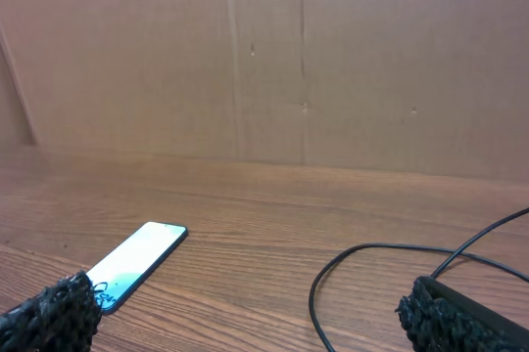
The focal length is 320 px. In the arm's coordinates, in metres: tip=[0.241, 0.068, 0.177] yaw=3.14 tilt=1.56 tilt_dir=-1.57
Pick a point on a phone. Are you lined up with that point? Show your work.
Phone: at (120, 273)
Spot straight below the gripper: below the picture
Offset right in the picture ≈ -0.180 m
Offset up in the picture ≈ 0.223 m
Picture right, in the arm's axes = (cos(yaw), sin(yaw)) = (cos(3.14), sin(3.14)) = (-1.000, 0.002)
Picture up, in the arm's axes = (-sin(yaw), cos(yaw)) = (-0.002, -1.000)
Move = offset right × picture right + offset up × picture up = -0.180 × (-1.000, 0.002) + 0.223 × (-0.002, -1.000) = (0.180, -0.223) m
Goal = tip + move = (0.241, 0.068) + (0.180, -0.223) = (0.421, -0.155) m
Length of the move = √(0.180² + (-0.223)²) = 0.287 m
Lined up (within 0.02 m)? 0.287 ≥ 0.02, so no
